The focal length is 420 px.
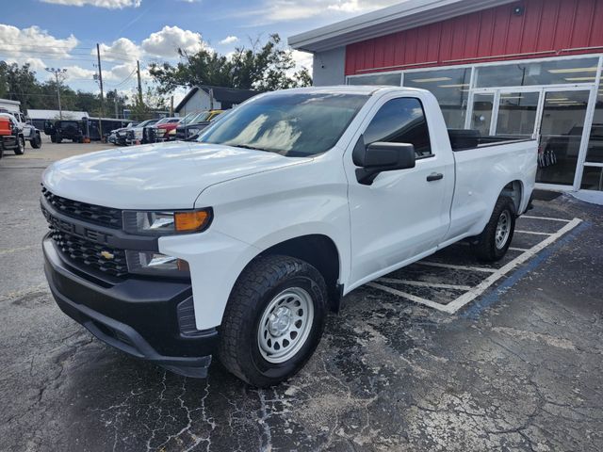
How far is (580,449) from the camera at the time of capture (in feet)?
7.44

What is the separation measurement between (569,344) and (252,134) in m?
3.03

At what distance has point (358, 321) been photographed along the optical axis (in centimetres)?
367

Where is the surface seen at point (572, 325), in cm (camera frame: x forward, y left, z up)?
(370, -236, -87)

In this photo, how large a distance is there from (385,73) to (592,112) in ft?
18.1

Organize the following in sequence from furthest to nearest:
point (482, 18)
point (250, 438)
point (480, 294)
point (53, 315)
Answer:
1. point (482, 18)
2. point (480, 294)
3. point (53, 315)
4. point (250, 438)

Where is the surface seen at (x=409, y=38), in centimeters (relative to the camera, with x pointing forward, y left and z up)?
(1208, -307, 535)

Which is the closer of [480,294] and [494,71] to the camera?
[480,294]

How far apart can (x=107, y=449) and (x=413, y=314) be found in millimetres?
2611

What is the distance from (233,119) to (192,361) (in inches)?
93.4

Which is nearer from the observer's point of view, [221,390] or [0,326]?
[221,390]

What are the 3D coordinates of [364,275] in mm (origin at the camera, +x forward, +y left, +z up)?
(3229, -477, -377)

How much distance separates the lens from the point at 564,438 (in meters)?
2.34

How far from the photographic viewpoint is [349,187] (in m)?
2.85

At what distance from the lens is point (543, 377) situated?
2914mm

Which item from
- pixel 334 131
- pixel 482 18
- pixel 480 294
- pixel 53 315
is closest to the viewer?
pixel 334 131

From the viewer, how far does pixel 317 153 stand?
2.87m

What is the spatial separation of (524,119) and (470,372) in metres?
9.97

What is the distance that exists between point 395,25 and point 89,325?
11.9 metres

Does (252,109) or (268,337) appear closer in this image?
(268,337)

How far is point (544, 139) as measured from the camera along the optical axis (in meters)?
10.9

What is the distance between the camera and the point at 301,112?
135 inches

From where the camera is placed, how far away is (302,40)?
13.4 metres
